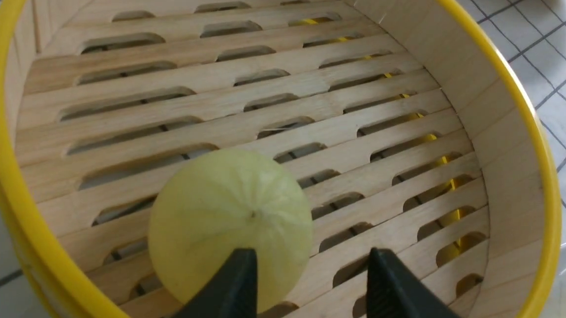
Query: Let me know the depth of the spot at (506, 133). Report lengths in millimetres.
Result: ~213 millimetres
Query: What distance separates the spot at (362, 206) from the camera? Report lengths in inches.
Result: ~7.2 inches
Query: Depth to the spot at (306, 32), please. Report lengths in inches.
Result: ~8.7 inches
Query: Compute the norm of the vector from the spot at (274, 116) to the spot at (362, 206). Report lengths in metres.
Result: ~0.053 metres
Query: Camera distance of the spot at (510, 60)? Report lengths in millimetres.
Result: ~317 millimetres
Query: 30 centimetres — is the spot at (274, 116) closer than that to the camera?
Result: Yes
